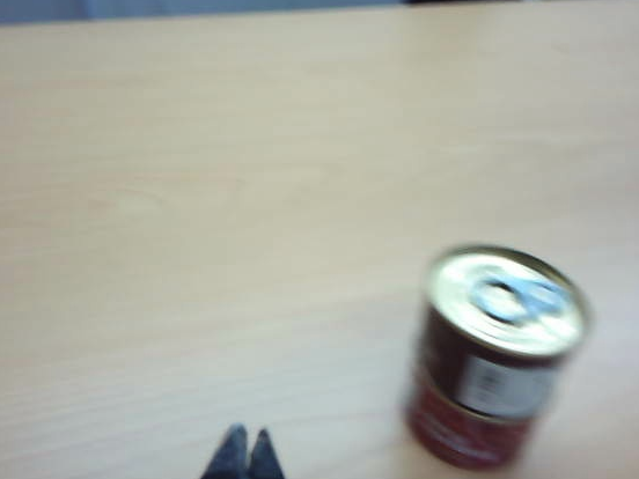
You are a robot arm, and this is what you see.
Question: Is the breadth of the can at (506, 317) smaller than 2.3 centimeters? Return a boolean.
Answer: False

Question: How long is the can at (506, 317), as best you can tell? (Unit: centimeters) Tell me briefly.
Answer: 8.5 centimeters end to end.

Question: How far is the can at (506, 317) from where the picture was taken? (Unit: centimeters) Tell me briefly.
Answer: 18.3 centimeters from the camera.

